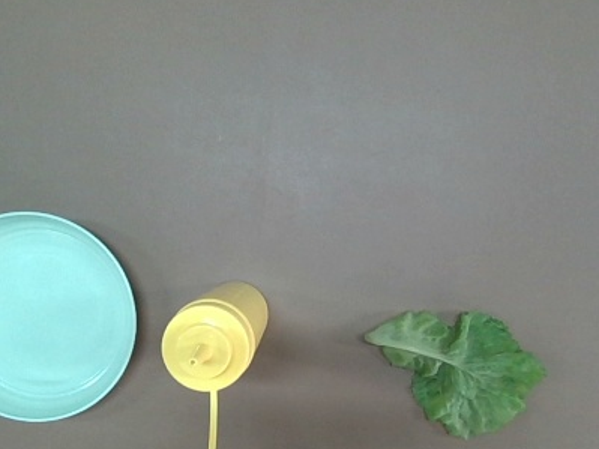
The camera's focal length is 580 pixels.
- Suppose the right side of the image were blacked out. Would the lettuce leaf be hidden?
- yes
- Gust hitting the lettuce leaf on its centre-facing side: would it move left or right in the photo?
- right
